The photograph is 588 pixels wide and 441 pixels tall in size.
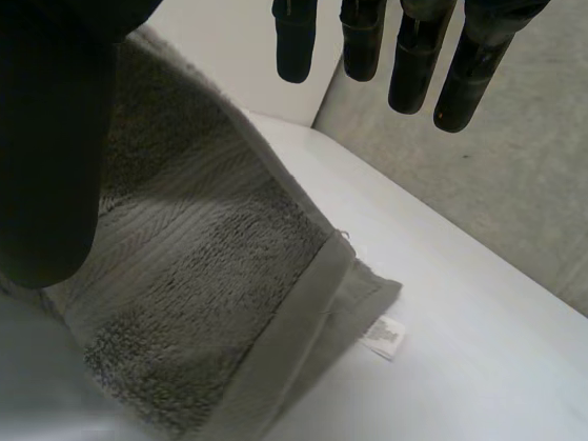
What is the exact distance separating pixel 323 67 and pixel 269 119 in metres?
0.156

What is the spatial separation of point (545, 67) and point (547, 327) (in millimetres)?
354

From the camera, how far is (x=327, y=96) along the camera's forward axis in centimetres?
90.0

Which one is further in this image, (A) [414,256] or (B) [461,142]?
(B) [461,142]

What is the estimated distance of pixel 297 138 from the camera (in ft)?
2.564

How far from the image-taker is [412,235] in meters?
0.546

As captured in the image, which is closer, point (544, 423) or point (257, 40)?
point (544, 423)

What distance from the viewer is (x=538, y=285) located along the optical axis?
0.559 metres

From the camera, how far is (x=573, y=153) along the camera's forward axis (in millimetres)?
544

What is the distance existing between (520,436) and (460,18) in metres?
0.623

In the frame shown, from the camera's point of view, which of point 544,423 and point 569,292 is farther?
point 569,292

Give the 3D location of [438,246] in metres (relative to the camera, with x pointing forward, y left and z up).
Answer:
(0.545, -0.187, -0.034)

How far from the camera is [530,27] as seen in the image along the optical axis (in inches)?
23.23

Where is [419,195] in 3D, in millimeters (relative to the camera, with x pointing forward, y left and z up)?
(717, -214, 43)

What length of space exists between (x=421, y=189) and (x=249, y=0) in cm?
42.1

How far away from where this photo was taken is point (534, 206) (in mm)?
576

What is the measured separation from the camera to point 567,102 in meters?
0.552

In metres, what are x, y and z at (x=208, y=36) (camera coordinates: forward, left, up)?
(0.664, 0.137, 0.297)

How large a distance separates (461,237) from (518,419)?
35.8 cm

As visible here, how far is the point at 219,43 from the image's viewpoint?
0.681 meters

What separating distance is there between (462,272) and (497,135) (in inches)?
9.71

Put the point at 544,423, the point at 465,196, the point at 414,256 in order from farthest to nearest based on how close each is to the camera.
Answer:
the point at 465,196 > the point at 414,256 > the point at 544,423

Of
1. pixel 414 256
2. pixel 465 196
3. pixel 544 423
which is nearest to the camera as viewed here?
pixel 544 423
